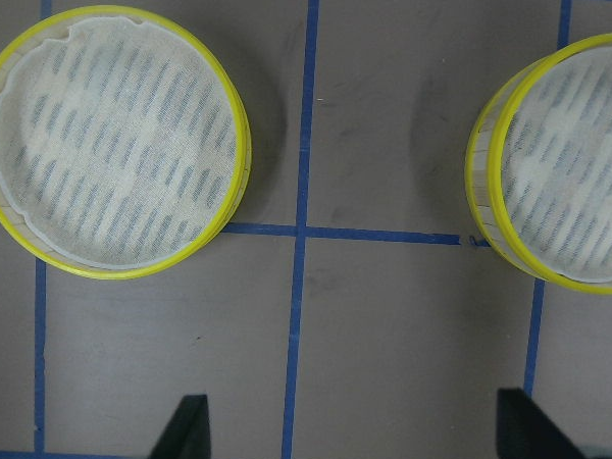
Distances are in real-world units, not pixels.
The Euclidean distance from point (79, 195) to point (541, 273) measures 407 mm.
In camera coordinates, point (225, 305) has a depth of 457 mm.
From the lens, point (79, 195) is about 421 mm away.
